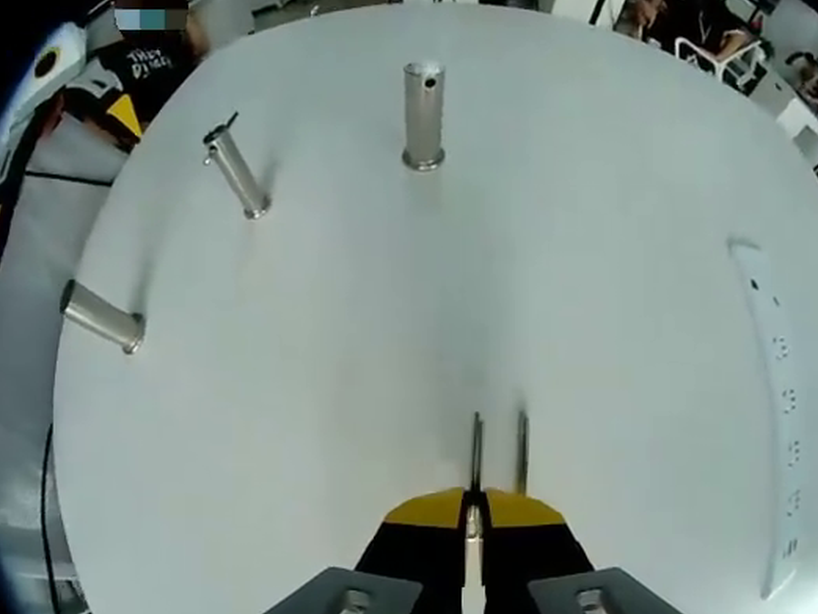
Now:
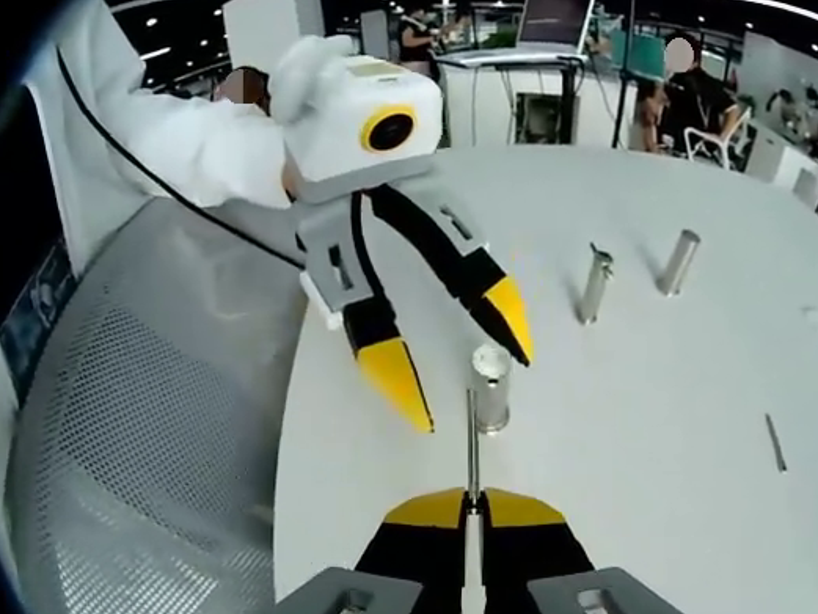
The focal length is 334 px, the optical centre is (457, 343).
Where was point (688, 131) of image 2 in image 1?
[680, 41]
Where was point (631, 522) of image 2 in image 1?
[211, 485]
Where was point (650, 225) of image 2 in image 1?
[476, 76]
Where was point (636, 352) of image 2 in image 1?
[295, 253]
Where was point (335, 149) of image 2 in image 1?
out of view
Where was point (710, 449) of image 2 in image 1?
[349, 432]
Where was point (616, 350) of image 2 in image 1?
[269, 250]
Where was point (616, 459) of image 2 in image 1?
[208, 402]
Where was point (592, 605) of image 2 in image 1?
on the gripper
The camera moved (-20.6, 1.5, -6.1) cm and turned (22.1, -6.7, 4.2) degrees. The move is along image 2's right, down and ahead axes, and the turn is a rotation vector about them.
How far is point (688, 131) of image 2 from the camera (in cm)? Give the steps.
Match in image 1: (680, 41)
Lens distortion: too large to triangulate
Depth by eye ≈ 140.8 cm
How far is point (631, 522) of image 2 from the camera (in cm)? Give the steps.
Match in image 1: (211, 485)
Lens distortion: too large to triangulate
Depth by eye ≈ 15.7 cm
